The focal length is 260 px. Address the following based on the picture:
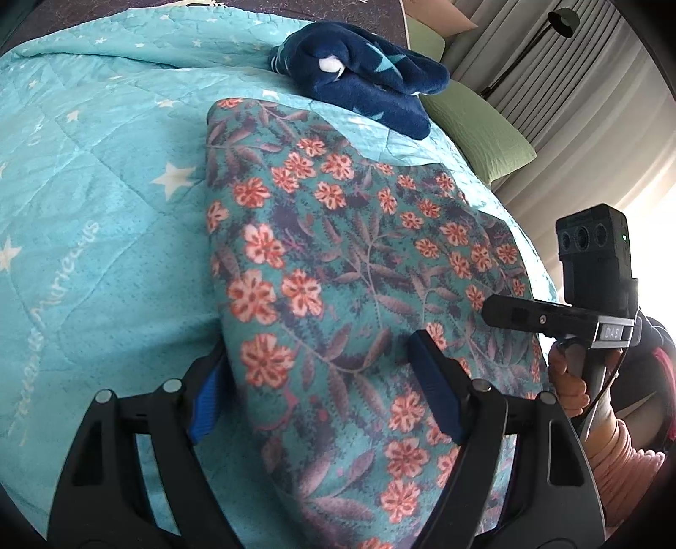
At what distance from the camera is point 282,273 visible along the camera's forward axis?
0.10 meters

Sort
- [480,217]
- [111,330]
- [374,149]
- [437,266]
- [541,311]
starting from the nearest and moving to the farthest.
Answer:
[111,330], [541,311], [437,266], [480,217], [374,149]

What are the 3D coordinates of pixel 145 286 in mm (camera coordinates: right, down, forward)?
(-80, 9, 94)

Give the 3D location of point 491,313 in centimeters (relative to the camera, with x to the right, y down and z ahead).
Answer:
(9.6, 2.7, 13.0)

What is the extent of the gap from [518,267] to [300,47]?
29.8 cm

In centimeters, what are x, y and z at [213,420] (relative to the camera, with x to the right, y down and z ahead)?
(-3.9, 5.2, 7.1)

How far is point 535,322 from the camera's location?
11.0 centimetres

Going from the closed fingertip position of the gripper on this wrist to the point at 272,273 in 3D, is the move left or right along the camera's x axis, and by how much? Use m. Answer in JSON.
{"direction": "left", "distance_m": 0.021}

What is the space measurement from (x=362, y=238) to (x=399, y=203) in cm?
5.1

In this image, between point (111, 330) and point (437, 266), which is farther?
point (437, 266)

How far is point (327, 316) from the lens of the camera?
102 millimetres

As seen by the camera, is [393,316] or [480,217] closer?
[393,316]

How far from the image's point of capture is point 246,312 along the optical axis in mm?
89

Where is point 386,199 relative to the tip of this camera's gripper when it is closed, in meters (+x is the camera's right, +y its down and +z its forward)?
(0.040, -0.081, 0.038)

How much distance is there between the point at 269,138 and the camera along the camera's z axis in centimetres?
13.7

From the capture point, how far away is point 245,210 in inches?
4.20

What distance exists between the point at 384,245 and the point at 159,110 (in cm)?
20.9

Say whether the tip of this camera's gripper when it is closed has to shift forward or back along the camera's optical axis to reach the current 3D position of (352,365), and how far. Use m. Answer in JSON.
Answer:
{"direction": "back", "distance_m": 0.034}

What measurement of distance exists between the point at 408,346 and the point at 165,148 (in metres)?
0.18

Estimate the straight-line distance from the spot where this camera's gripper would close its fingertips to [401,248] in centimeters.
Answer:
6.6

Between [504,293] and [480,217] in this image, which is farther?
[480,217]

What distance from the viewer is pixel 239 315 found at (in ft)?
0.29

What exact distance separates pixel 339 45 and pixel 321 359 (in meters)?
0.29

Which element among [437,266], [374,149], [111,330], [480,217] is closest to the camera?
[111,330]

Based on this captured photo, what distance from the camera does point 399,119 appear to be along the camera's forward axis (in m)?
0.29

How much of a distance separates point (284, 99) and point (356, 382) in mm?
258

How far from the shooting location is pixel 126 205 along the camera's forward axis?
0.11m
